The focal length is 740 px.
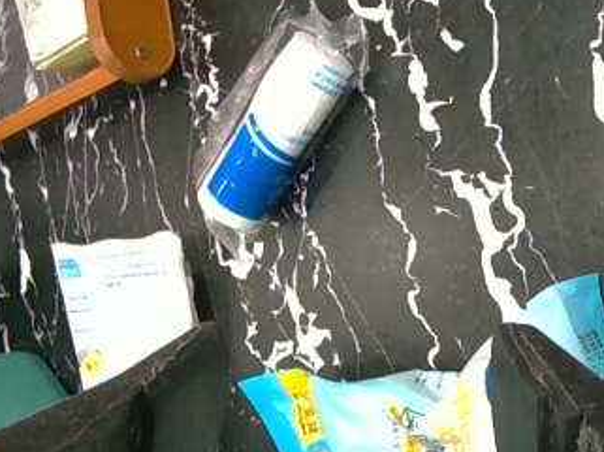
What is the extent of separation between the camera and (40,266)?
466 mm

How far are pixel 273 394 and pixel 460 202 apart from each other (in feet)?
0.356

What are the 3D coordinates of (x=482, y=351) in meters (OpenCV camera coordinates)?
(0.062, 0.043, 0.248)

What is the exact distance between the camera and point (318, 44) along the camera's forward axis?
0.284 metres

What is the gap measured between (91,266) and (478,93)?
0.706 feet

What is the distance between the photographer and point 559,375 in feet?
0.346

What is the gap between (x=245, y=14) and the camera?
34.3 cm

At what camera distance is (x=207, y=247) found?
1.197 ft

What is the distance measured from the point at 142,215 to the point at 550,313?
0.236m

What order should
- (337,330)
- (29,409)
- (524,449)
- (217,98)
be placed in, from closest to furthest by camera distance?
(524,449), (337,330), (217,98), (29,409)

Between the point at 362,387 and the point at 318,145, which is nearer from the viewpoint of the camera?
the point at 362,387

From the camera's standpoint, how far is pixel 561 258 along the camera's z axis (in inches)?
9.63

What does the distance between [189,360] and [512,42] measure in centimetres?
18.4

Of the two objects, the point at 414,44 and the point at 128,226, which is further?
the point at 128,226

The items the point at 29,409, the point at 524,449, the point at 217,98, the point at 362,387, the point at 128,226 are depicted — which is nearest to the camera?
the point at 524,449

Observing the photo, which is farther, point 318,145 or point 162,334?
point 162,334

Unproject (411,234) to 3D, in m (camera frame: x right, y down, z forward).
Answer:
(0.043, 0.003, 0.286)

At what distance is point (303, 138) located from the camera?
299mm

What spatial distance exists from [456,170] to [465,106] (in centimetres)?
2.4

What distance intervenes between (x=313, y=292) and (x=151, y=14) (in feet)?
0.515

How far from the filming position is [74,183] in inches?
17.24

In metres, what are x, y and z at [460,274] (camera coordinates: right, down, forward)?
(0.059, 0.018, 0.271)

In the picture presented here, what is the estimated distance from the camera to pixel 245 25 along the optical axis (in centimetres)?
34.3
